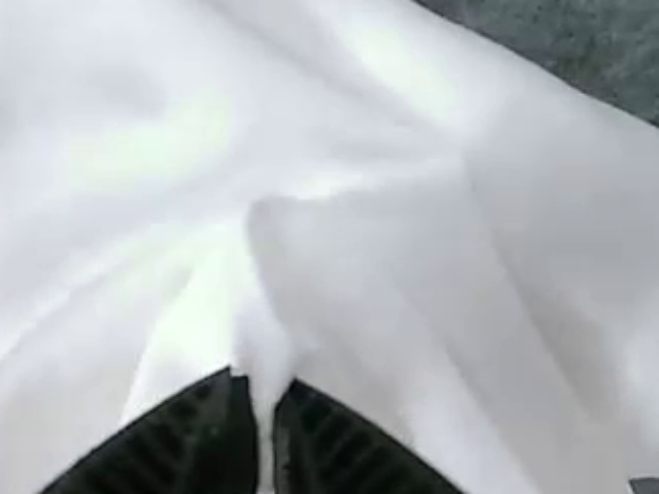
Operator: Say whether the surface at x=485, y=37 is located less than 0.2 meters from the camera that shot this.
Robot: Yes
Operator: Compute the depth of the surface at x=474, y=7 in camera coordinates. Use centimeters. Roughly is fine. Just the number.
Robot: 15
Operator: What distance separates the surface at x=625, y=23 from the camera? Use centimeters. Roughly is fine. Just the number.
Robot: 15
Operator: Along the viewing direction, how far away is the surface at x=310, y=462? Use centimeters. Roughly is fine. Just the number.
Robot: 11
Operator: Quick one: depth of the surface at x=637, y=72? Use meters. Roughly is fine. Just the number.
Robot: 0.15
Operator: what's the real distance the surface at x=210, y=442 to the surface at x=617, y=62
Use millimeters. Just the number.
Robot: 88
